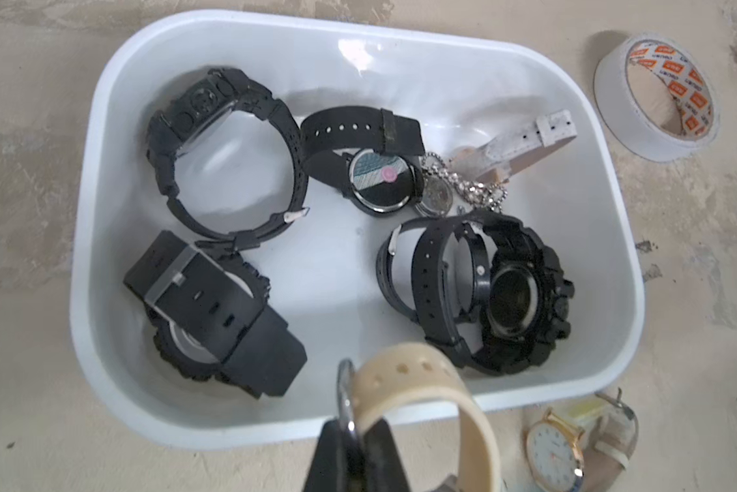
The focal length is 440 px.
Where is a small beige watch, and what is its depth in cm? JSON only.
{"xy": [588, 468], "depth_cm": 22.8}
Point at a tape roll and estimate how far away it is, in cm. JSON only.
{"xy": [648, 49], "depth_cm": 33.6}
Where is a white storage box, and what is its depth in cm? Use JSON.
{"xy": [475, 88], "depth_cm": 25.9}
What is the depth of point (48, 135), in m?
0.218
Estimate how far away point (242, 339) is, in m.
0.148
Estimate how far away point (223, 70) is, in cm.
20.1
